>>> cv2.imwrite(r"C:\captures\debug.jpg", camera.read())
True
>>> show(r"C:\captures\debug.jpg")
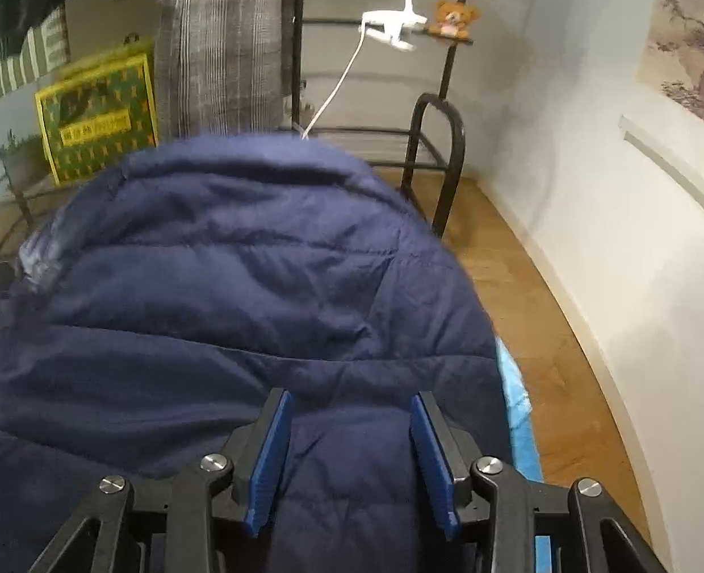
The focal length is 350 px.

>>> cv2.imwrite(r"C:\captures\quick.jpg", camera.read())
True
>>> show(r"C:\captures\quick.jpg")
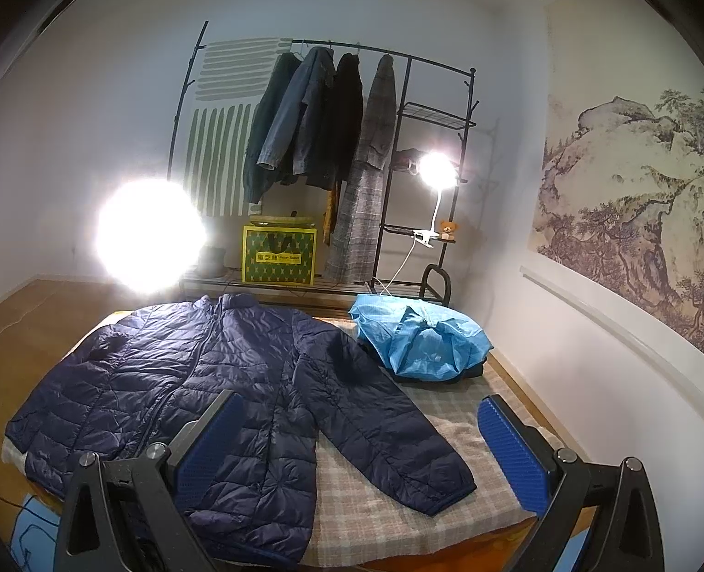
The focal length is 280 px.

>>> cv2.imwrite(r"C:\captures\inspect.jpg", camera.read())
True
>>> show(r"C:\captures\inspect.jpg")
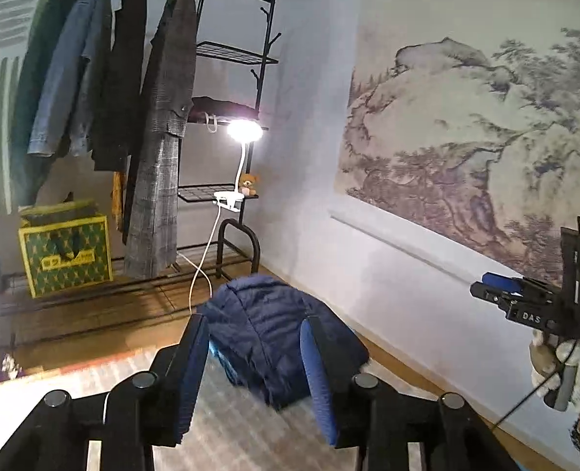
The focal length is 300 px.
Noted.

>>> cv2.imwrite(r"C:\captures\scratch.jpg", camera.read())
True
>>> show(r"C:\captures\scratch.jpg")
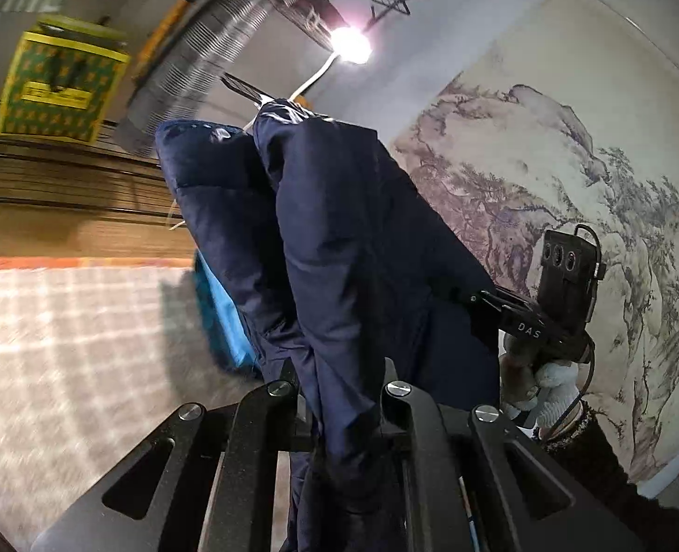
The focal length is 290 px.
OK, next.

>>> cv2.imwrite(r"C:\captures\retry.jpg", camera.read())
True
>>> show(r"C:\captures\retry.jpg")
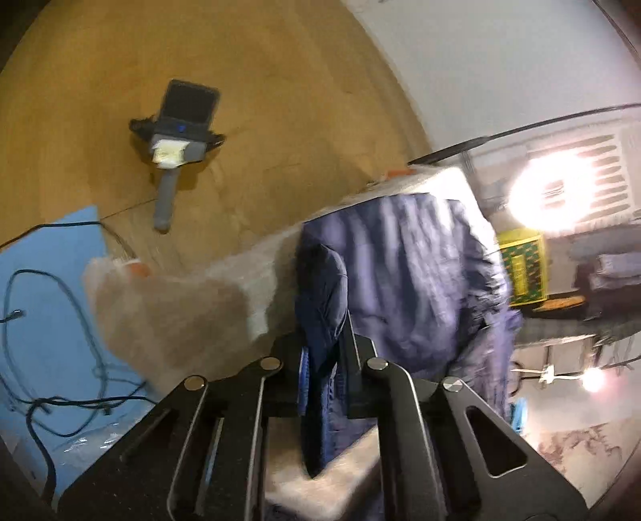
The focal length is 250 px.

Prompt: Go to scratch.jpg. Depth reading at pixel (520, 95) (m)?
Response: Approx. 0.805m.

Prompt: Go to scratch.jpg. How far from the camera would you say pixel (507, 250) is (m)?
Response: Approx. 0.904m.

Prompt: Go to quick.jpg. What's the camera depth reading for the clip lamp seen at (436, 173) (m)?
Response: Approx. 1.018m.

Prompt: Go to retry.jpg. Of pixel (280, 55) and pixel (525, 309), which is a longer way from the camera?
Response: Pixel (525, 309).

